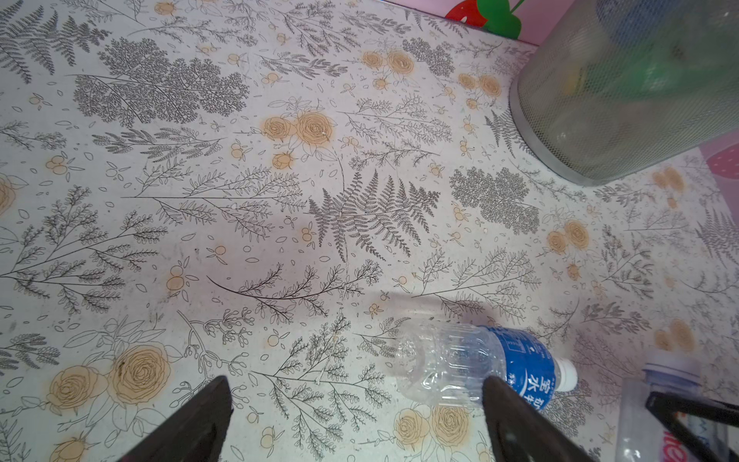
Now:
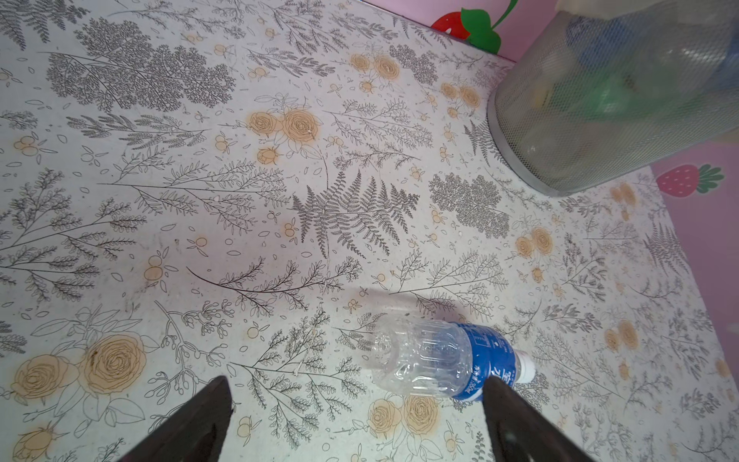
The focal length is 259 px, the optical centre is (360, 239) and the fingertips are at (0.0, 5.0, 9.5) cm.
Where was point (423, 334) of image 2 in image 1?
[450, 340]
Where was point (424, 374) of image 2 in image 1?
[453, 383]
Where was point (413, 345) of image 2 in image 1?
[440, 352]
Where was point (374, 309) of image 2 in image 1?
[396, 314]
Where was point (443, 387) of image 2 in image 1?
[475, 396]
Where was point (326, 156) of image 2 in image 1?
[341, 158]
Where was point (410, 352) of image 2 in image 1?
[437, 359]
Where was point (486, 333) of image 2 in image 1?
[520, 337]
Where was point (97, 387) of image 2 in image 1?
[125, 397]
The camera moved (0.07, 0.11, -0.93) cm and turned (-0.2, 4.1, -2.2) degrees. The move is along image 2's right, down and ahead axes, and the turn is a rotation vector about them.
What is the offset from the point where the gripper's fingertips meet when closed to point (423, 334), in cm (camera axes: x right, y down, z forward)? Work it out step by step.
Same point in image 1: (450, 340)
Lens distortion: small
With the camera's turn undone = (450, 340) rotated by (0.2, -4.1, 2.2) degrees = (426, 340)
Parallax in y = 340 - 334 = 6 px, too small to triangulate
Estimated depth ~ 22.0 cm
Right of the camera ~ 5.3 cm
Down from the camera ~ 7.6 cm
Offset = (right, down, depth) - fingertips = (5.3, 7.6, 22.0) - (0.0, 5.0, 9.5) = (5.3, 2.6, 12.5) cm
Is that point where the fingertips would close? no
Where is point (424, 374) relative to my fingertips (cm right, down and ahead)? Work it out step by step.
Same point in image 1: (453, 383)
Lens distortion: small
With the camera's turn undone = (453, 383) rotated by (0.2, -4.1, 2.2) degrees = (427, 382)
Parallax in y = 382 - 374 = 8 px, too small to triangulate
Estimated depth ~ 21.0 cm
Right of the camera ~ 5.2 cm
Down from the camera ~ 10.2 cm
Offset = (right, down, depth) - fingertips = (5.2, 10.2, 21.0) - (0.0, 5.0, 9.5) = (5.2, 5.2, 11.5) cm
Is that point where the fingertips would close? no
